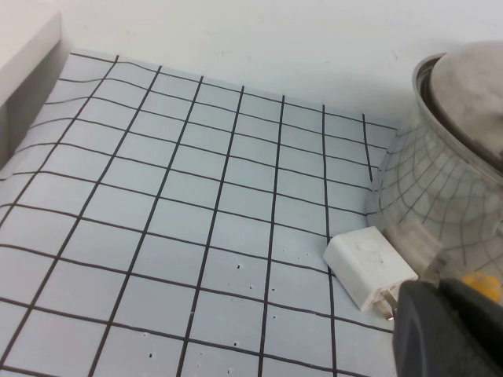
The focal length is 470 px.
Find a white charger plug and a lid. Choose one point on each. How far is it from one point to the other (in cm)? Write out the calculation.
White charger plug: at (371, 270), depth ≈ 34.9 cm
Lid: at (467, 75), depth ≈ 35.6 cm
Offset in the image plane ≈ 16.2 cm
Depth offset = 35.6 - 34.9 = 0.7 cm
Total distance = sqrt(offset in the image plane^2 + depth offset^2) = sqrt(16.2^2 + 0.7^2) = 16.2 cm
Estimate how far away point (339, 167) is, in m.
0.485
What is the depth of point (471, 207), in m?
0.324
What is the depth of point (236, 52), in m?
0.547
